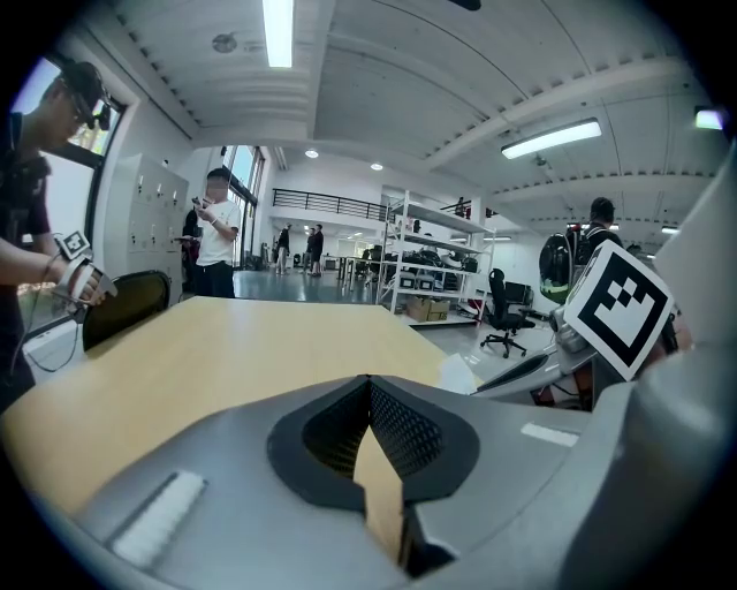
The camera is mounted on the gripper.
Looking through the camera, the point at <513, 183> is about 7.8 ft away.
Looking through the camera, the point at <454, 318> is about 9.2 ft away.
In camera coordinates, the point at <248, 257> has a depth of 14.9 ft.
Weighing the point at <302, 186> against the point at <223, 361> for camera distance, the nearer is the point at <223, 361>.
In the real scene, the point at <513, 183> and the point at <302, 186> are separated by 17.1 ft, point to point.
The point at <252, 187> appears at a camera distance of 14.3 ft.
The distance between the lens and the point at <416, 165> is 7.9 ft.
